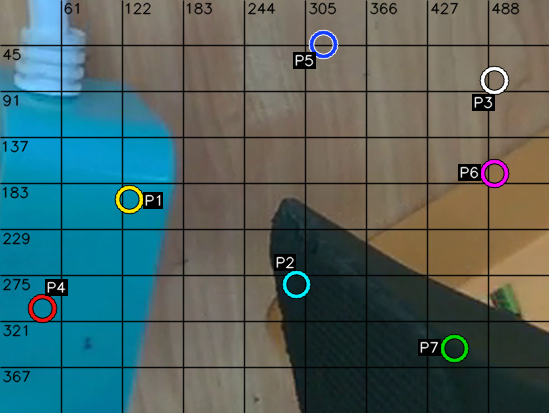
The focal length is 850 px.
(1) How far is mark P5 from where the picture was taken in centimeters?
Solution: 20.5
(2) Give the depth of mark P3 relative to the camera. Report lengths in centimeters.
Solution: 22.6
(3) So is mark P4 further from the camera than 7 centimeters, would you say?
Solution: yes
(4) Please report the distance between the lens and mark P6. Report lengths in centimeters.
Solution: 23.1
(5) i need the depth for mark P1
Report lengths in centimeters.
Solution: 14.6
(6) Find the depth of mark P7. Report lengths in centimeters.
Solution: 9.0
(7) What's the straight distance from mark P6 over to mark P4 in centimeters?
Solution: 12.8
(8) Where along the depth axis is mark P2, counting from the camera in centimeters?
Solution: 13.9
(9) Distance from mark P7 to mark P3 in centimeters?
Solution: 14.7
